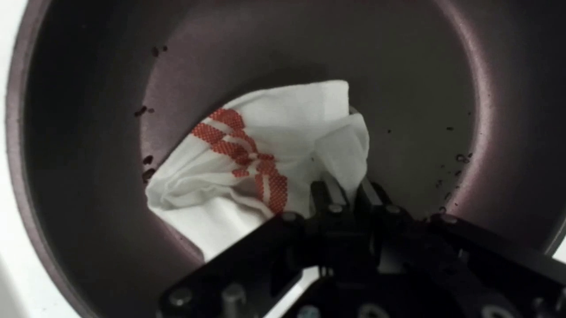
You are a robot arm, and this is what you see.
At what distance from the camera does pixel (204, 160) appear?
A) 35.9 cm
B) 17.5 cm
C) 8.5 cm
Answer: B
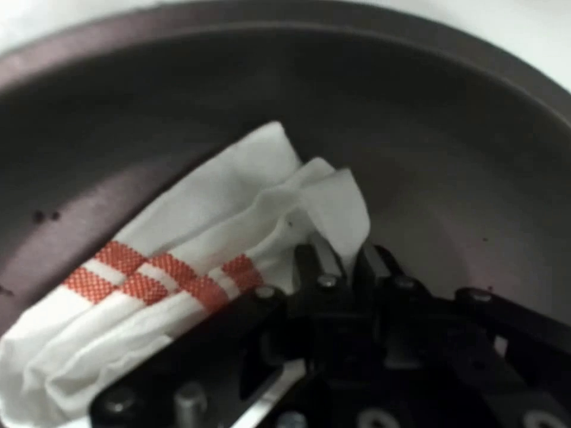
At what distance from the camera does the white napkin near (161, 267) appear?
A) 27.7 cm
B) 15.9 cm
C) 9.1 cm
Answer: B
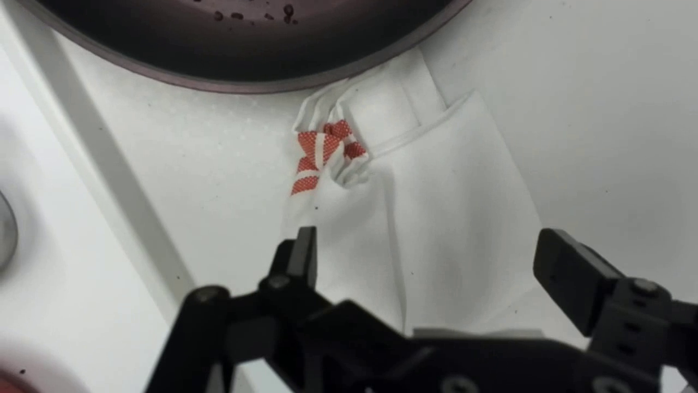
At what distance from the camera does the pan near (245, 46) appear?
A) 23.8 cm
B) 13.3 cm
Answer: A
